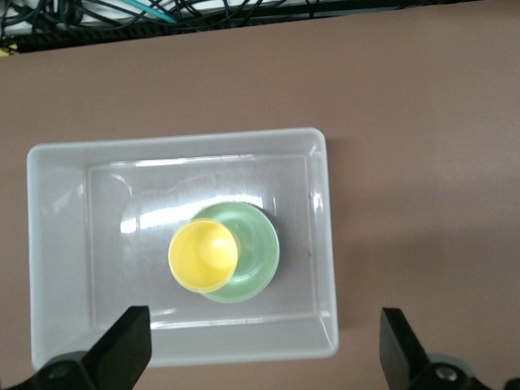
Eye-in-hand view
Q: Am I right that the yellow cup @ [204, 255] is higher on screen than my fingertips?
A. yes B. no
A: A.
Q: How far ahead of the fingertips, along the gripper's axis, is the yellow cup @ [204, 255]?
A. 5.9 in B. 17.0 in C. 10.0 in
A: C.
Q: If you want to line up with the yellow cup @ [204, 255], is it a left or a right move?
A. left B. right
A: A.
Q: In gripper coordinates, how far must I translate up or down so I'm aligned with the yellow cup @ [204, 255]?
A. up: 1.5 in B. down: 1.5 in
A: B.
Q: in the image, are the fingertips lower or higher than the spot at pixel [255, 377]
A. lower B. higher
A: B.
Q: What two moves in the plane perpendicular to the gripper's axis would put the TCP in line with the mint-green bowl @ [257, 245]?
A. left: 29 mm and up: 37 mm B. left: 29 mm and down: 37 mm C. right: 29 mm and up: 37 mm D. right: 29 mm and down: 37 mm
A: B.
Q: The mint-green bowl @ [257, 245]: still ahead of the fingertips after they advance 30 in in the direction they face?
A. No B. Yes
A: A.
